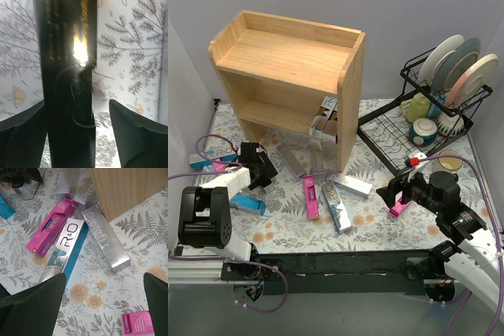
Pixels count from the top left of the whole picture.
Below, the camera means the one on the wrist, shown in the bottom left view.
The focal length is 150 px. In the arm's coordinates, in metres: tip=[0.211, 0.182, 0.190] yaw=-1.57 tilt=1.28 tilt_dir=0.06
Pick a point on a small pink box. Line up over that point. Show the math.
Small pink box: at (142, 322)
Going straight down, the gripper lands at: (120, 298)
Offset right in the picture ≈ 0.041 m
Offset up in the picture ≈ -0.046 m
Picture right, in the arm's axes = (cos(yaw), sin(yaw)) = (cos(-1.57), sin(-1.57)) = (0.001, -1.000)
Picture up, in the arm's axes = (-sin(yaw), cos(yaw)) = (1.000, 0.001)
Move = offset right × picture right + offset up × picture up = 0.041 × (0.001, -1.000) + (-0.046) × (1.000, 0.001) = (-0.046, -0.041) m
New position = tip + move = (0.211, 0.182) + (-0.046, -0.041) = (0.165, 0.141) m
Distance to move = √((-0.046)² + (-0.041)²) = 0.062 m
Already lined up (within 0.02 m)? 0.062 ≥ 0.02, so no
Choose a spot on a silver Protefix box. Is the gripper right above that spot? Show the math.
Silver Protefix box: at (106, 236)
Going straight down, the gripper lands at: (120, 298)
Offset right in the picture ≈ -0.023 m
Offset up in the picture ≈ 0.128 m
Picture right, in the arm's axes = (cos(yaw), sin(yaw)) = (cos(-1.57), sin(-1.57)) = (0.001, -1.000)
Picture up, in the arm's axes = (-sin(yaw), cos(yaw)) = (1.000, 0.001)
Move = offset right × picture right + offset up × picture up = -0.023 × (0.001, -1.000) + 0.128 × (1.000, 0.001) = (0.128, 0.023) m
New position = tip + move = (0.211, 0.182) + (0.128, 0.023) = (0.339, 0.205) m
Distance to move = √(0.128² + 0.023²) = 0.130 m
Lined up (within 0.02 m)? 0.130 ≥ 0.02, so no
